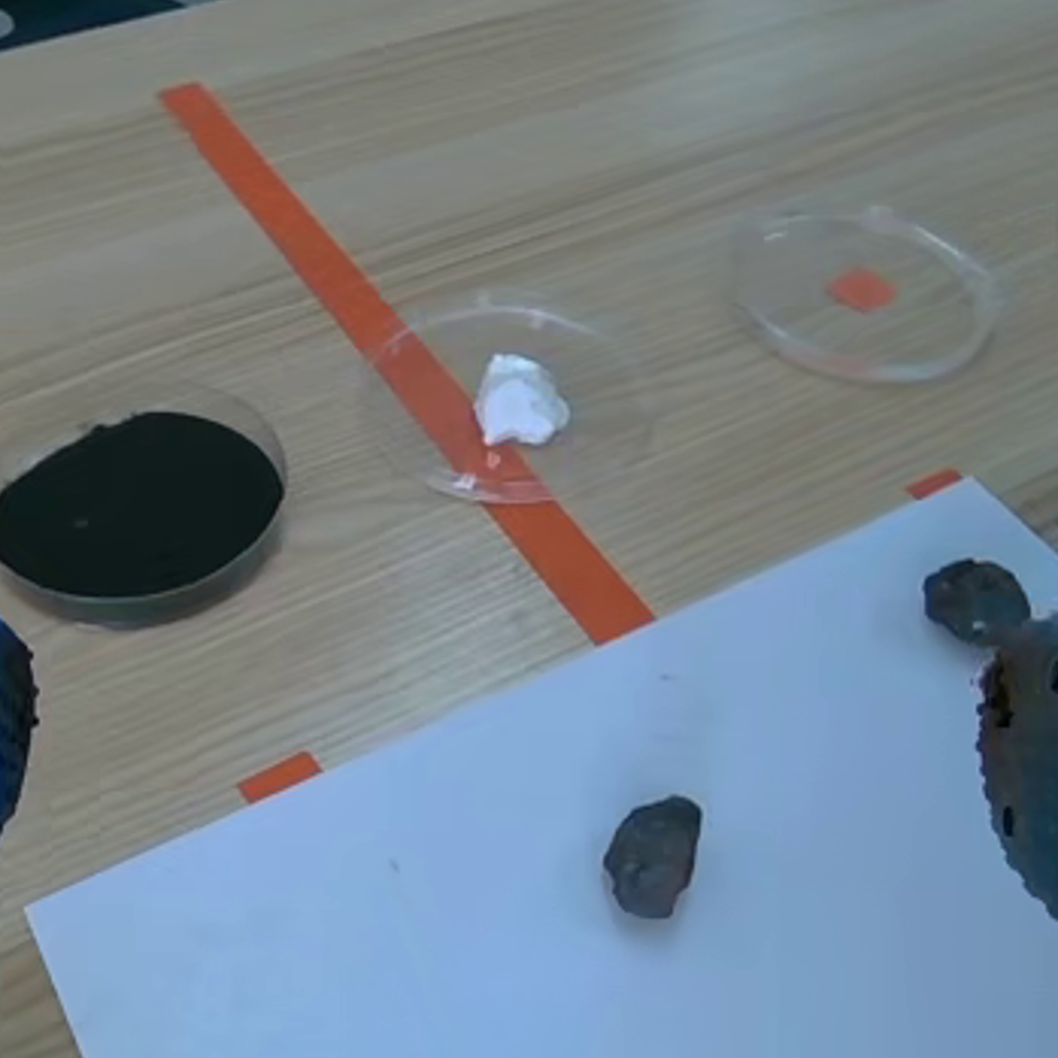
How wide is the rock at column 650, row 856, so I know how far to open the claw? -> about 18 millimetres
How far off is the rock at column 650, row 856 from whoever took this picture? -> about 268 millimetres
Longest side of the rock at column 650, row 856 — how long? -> about 28 millimetres
